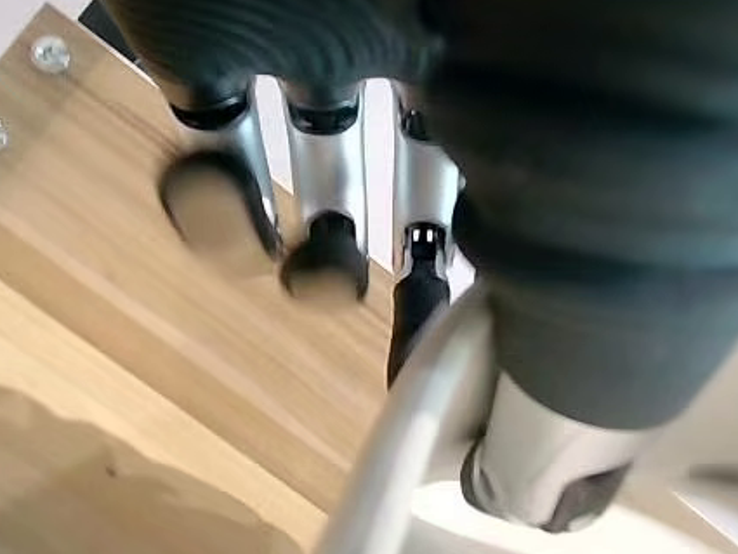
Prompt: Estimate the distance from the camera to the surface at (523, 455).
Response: 7.5 cm

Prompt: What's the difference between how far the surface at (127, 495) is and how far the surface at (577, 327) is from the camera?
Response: 2.4 cm

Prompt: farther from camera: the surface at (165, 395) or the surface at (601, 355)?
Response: the surface at (165, 395)

